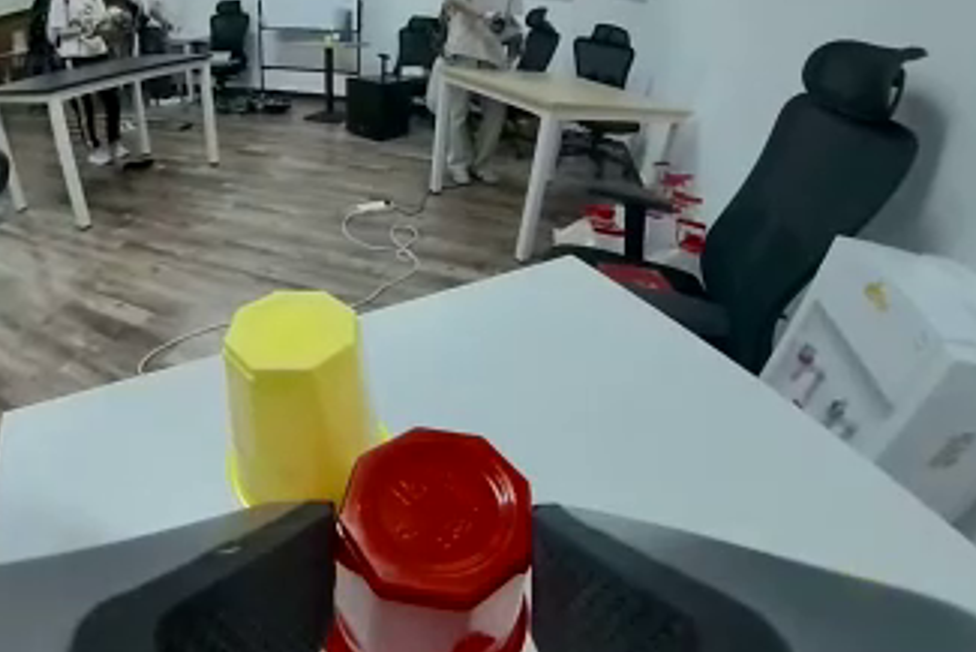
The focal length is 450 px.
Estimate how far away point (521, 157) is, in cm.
361.5
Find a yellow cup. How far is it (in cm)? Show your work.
Position in the image: (298, 398)
Opposite edges: (230, 399), (365, 395)
Apparent span = √((365 - 230)² + (399 - 395)²) = 135 px
Physical span ≈ 4.5 cm
Distance = focal length × physical span / apparent span = 450 × 4.5 / 135 = 15.0 cm
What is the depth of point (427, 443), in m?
0.107
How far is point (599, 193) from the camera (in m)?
1.224
